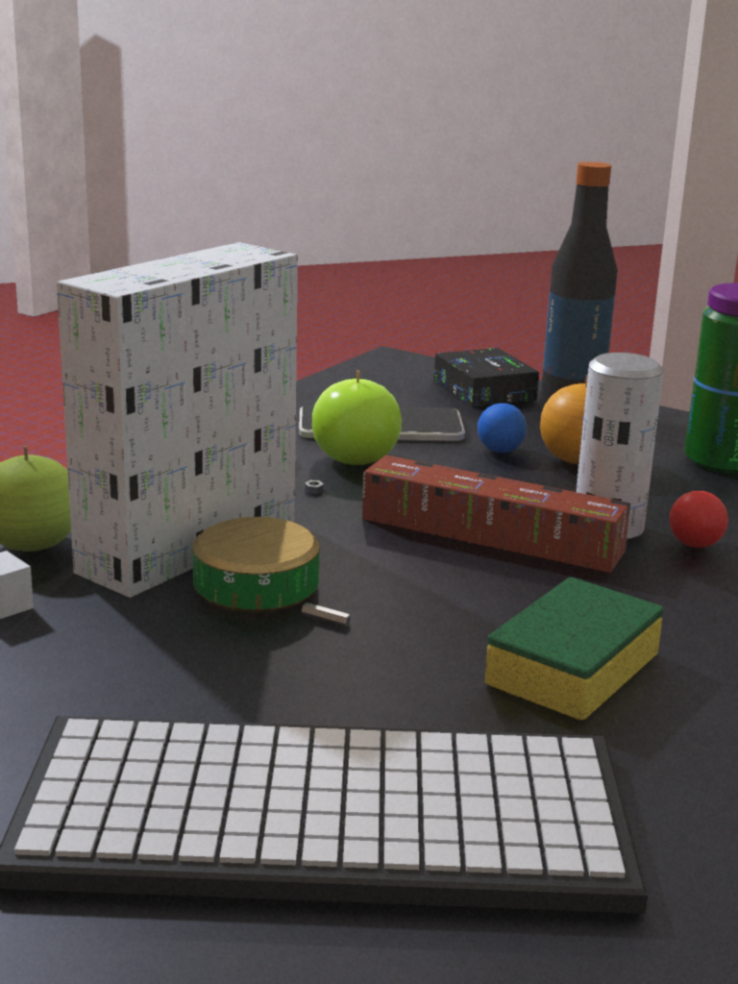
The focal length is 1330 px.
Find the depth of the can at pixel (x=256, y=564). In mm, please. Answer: Approx. 858 millimeters.
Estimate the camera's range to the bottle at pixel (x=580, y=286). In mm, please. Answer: Approx. 1196 millimeters.
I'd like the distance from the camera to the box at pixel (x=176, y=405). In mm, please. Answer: Approx. 871 millimeters.
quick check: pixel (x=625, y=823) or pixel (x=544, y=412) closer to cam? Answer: Pixel (x=625, y=823).
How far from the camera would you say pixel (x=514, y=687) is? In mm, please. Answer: Approx. 782 millimeters.
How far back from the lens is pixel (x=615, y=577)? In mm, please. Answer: Approx. 938 millimeters.
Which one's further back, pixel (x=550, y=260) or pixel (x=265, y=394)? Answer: Pixel (x=550, y=260).
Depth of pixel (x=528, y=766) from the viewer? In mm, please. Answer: Approx. 694 millimeters.
